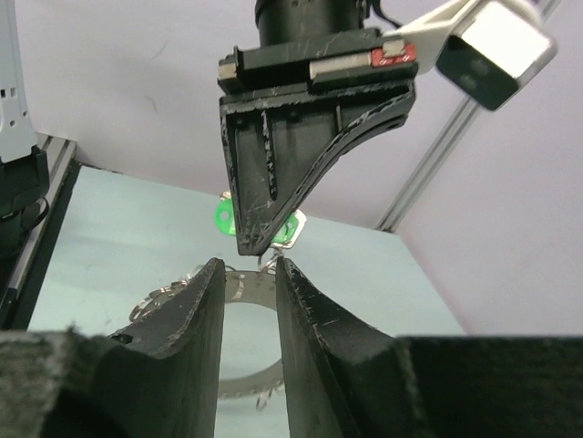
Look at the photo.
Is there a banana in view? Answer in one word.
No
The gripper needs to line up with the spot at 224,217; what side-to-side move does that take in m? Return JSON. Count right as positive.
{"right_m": -0.015}
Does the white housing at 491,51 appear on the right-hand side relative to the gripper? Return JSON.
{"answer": true}
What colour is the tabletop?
The tabletop is pale blue-green.
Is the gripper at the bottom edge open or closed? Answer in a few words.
Slightly open.
